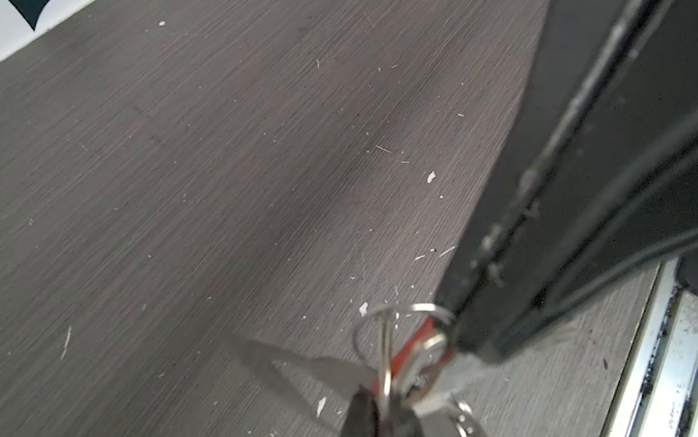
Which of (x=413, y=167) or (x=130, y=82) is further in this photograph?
(x=130, y=82)

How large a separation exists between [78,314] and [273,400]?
183 mm

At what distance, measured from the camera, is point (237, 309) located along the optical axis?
37.6cm

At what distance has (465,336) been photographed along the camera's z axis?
6.8 cm

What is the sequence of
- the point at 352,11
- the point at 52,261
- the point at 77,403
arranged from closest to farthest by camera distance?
the point at 77,403
the point at 52,261
the point at 352,11

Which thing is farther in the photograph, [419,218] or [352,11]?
[352,11]

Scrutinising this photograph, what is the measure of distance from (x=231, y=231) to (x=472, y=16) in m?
0.373

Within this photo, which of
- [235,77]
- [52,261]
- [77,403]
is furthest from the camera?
[235,77]

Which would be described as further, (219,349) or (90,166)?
(90,166)

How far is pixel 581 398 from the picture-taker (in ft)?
1.070

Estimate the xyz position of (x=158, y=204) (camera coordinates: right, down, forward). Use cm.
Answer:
(-18.1, -1.5, 42.5)

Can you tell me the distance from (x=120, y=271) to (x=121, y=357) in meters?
0.070

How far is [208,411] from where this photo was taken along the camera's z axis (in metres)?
0.345

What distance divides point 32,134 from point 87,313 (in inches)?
8.56

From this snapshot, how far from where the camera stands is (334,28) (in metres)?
0.514

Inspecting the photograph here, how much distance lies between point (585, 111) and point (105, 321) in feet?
1.347

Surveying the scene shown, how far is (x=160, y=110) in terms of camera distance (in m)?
0.478

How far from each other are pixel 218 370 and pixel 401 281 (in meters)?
0.160

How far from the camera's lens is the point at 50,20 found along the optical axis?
0.568 meters

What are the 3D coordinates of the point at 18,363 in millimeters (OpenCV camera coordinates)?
(-260, 105, 372)

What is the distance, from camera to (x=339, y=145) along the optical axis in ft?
1.443

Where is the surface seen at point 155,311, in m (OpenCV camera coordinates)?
(-0.161, 0.071, 0.381)

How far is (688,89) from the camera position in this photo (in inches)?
1.87
